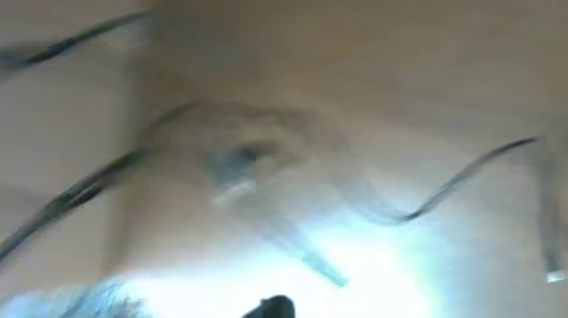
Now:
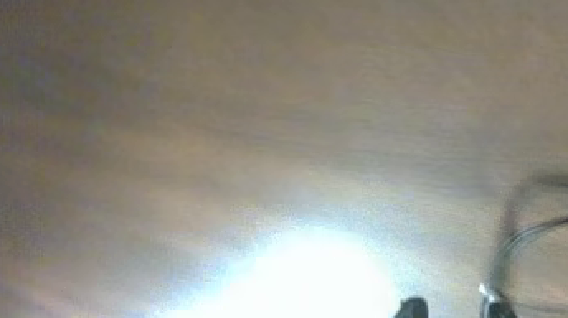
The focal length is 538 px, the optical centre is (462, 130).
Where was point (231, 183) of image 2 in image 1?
[327, 126]
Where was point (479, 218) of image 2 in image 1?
[514, 177]
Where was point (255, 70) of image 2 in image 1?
[358, 37]
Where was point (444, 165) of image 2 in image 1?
[493, 131]
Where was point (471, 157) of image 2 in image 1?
[515, 126]
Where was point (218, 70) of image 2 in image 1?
[330, 34]
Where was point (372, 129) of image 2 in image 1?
[441, 95]
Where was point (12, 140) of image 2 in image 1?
[171, 73]
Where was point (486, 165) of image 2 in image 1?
[525, 134]
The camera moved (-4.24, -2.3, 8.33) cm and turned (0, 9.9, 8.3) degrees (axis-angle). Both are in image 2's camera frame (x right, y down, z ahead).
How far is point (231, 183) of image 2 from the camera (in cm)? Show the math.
Same point in image 1: (327, 126)
Lens distortion: small
Without the rotation = (327, 126) rotated by (0, -9.9, -8.3) degrees = (224, 153)
Parallax in y = 153 - 183 = -30 px
Pixels from centre = 153 - 130 = 23 px
Depth = (focal length * move down - pixels from centre * move ahead) / parallax = (538 * (-2.3) - 23 * 8.33) / (-30) = (-1237.4 - 191.59) / (-30) = -1428.99 / (-30) = 47.6 cm
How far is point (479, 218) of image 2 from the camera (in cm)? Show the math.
Same point in image 1: (514, 177)
Lens distortion: small
Without the rotation = (514, 177) rotated by (0, -9.9, -8.3) degrees = (427, 176)
Parallax in x = 427 - 479 = -52 px
Pixels from centre = 427 - 462 = -35 px
Depth = (focal length * move right - pixels from centre * move ahead) / parallax = (538 * (-4.24) - (-35) * 8.33) / (-52) = (-2281.12 - (-291.55)) / (-52) = -1989.57 / (-52) = 38.3 cm
